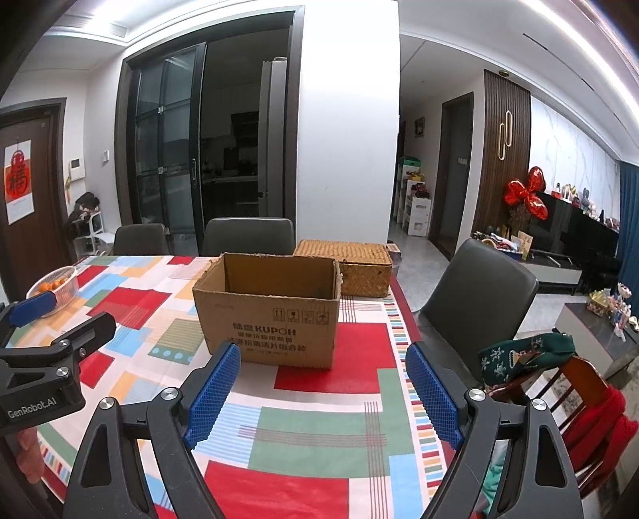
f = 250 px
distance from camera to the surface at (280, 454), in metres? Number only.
0.262
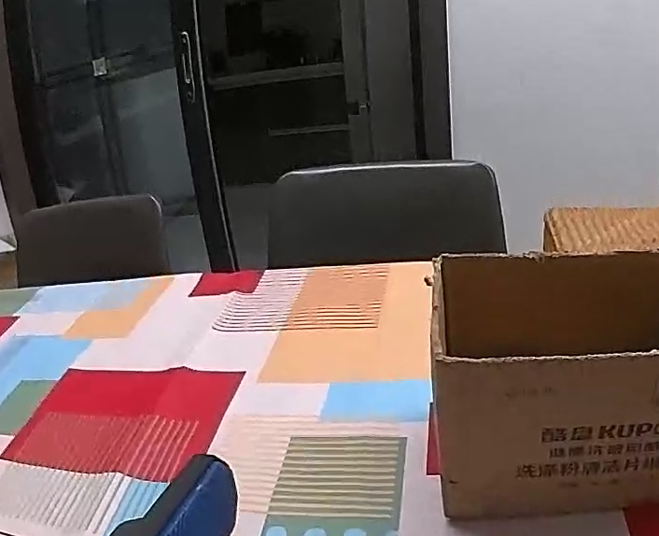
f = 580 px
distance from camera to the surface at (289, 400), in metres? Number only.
0.560
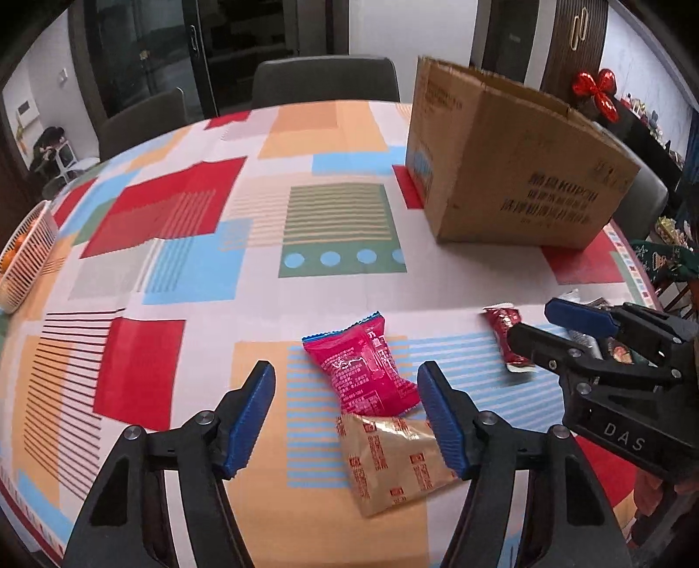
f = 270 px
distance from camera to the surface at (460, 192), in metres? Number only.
0.185
